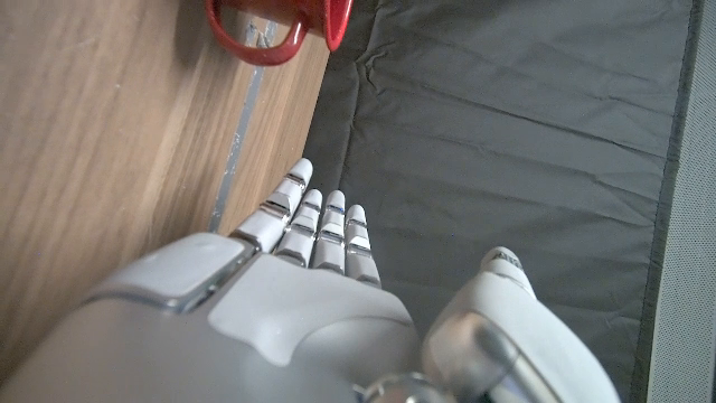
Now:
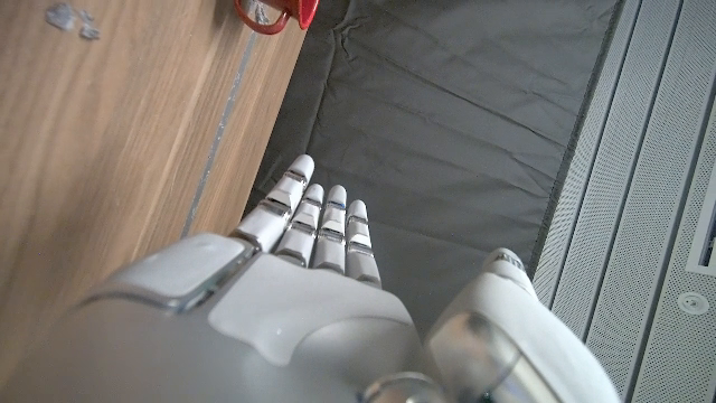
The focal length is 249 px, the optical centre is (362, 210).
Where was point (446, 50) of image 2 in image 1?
[493, 65]
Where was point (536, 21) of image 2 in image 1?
[599, 14]
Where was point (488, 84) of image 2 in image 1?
[550, 96]
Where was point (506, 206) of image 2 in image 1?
[597, 244]
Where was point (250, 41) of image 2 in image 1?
[252, 87]
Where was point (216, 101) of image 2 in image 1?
[202, 182]
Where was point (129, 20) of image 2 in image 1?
out of view
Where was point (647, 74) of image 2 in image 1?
out of view
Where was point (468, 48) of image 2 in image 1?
[518, 58]
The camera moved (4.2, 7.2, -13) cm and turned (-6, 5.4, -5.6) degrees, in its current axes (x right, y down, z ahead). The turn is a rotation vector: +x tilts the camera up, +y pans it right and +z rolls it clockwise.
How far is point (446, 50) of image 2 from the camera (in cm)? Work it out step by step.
In image 1: (493, 65)
Lens distortion: small, but non-square pixels can throw off triangulation
Depth by eye ≈ 68.7 cm
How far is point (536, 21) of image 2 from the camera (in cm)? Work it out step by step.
In image 1: (599, 14)
Lens distortion: small, but non-square pixels can throw off triangulation
Depth by eye ≈ 73.7 cm
